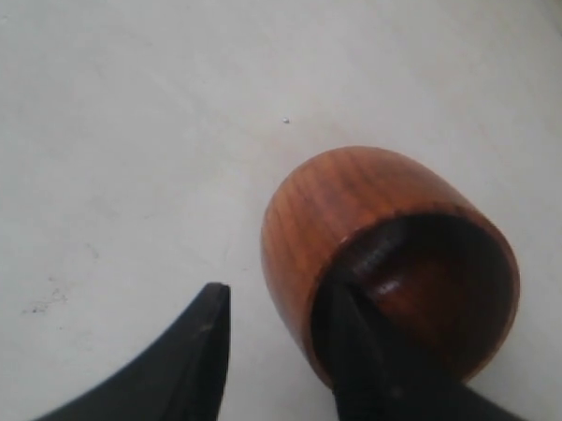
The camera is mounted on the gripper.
Query: What's the depth of the spot at pixel 220,359 in this frame? A rough figure will do. Tell me briefly.
Result: Roughly 10 cm.
Query: What's the z-distance of the spot at pixel 501,194 from the camera? A rough figure will do. Tell me briefly.
Result: About 21 cm from the camera.
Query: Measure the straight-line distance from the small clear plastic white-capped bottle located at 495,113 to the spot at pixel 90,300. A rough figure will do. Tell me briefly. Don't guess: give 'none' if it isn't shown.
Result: none
